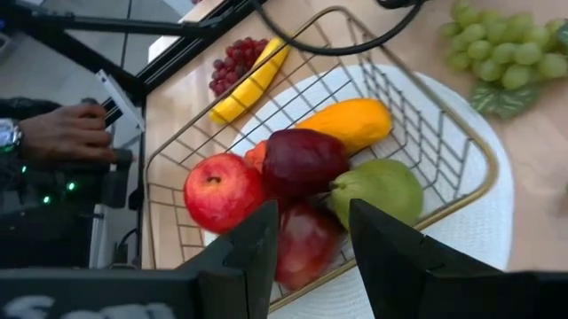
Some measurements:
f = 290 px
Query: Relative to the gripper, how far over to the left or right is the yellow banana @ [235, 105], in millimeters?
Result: 89 mm left
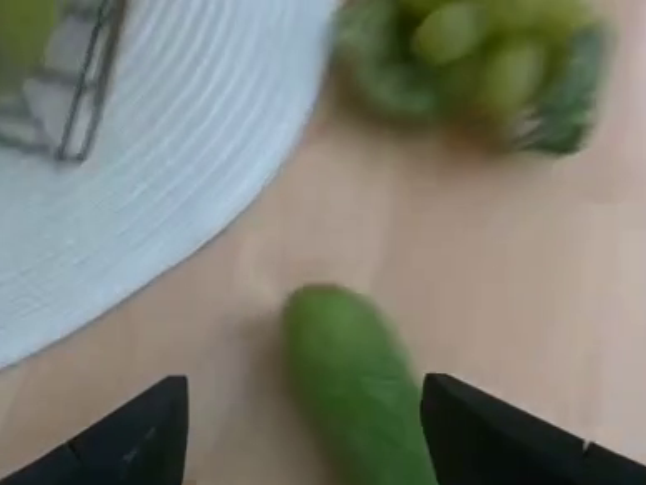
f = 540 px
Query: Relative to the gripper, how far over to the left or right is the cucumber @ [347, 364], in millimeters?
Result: 15 mm right
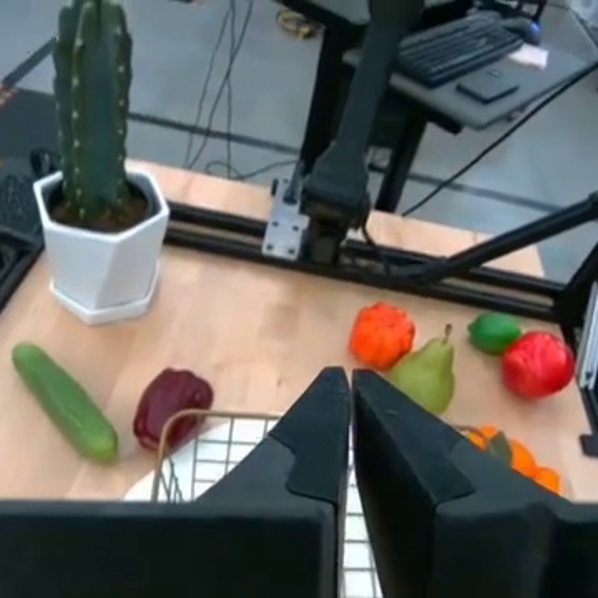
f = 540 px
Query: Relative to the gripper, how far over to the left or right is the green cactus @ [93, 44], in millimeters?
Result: 177 mm left
